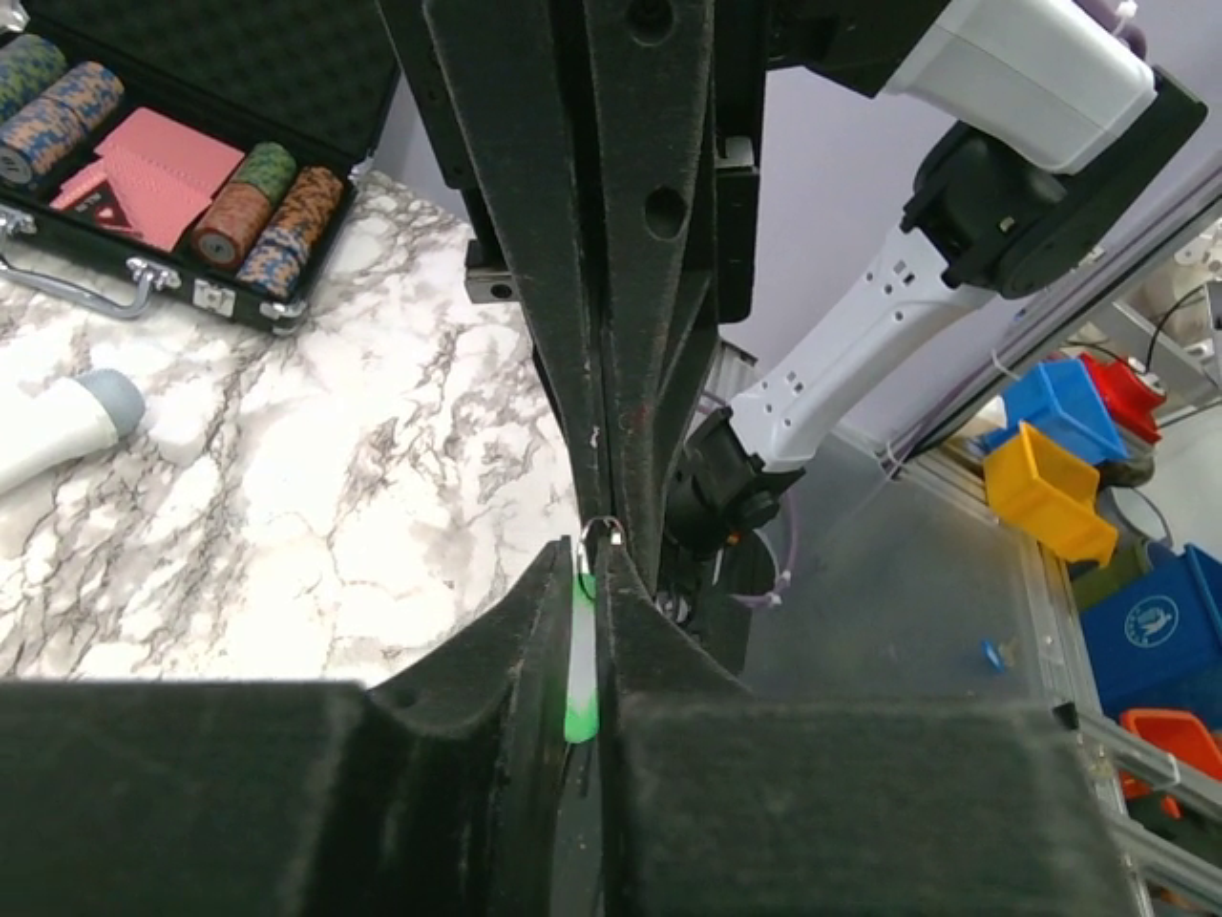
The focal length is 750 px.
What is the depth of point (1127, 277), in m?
0.702
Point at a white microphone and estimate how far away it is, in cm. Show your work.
Location: (83, 415)
Edges: (48, 389), (77, 458)
Apparent size = √((77 - 48)² + (458 - 389)²) = 75 px
True size ≈ 4.4 cm
Depth = focal length × true size / apparent size = 750 × 4.4 / 75 = 44.0 cm
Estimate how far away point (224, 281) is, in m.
0.562
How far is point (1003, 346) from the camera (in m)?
0.795
